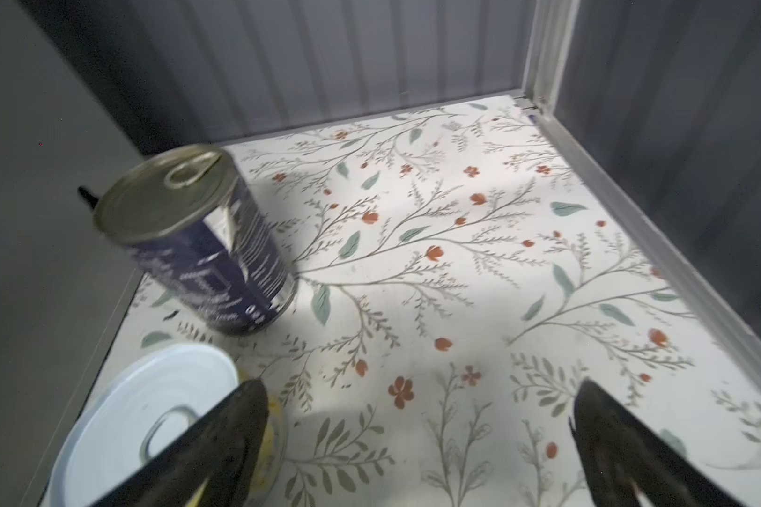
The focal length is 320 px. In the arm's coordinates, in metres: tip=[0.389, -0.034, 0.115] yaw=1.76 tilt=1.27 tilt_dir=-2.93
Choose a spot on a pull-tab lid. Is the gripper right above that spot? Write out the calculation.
Pull-tab lid: at (147, 422)
Spot straight below the gripper: (428, 476)
Offset right in the image ≈ -0.128 m
Offset up in the image ≈ 0.011 m
Image right, in the arm's axes = (cos(yaw), sin(yaw)) = (cos(1.76), sin(1.76)) = (-0.188, 0.982)
Image up, in the arm's axes = (-sin(yaw), cos(yaw)) = (-0.982, -0.188)
Move = offset right × image right + offset up × image up = -0.128 × (-0.188, 0.982) + 0.011 × (-0.982, -0.188) = (0.013, -0.128) m
New position = tip + move = (0.389, -0.034) + (0.013, -0.128) = (0.402, -0.162) m
Distance to move = √(0.013² + (-0.128)²) = 0.129 m
Lined up (within 0.02 m)? 0.129 ≥ 0.02, so no
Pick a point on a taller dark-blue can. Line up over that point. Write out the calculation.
Taller dark-blue can: at (201, 242)
Spot straight below the gripper: (428, 476)
Offset right in the image ≈ -0.118 m
Offset up in the image ≈ 0.084 m
Image right, in the arm's axes = (cos(yaw), sin(yaw)) = (cos(1.76), sin(1.76)) = (-0.188, 0.982)
Image up, in the arm's axes = (-sin(yaw), cos(yaw)) = (-0.982, -0.188)
Move = offset right × image right + offset up × image up = -0.118 × (-0.188, 0.982) + 0.084 × (-0.982, -0.188) = (-0.060, -0.132) m
New position = tip + move = (0.389, -0.034) + (-0.060, -0.132) = (0.329, -0.166) m
Distance to move = √((-0.060)² + (-0.132)²) = 0.145 m
Lined up already (within 0.02 m)? 0.145 ≥ 0.02, so no
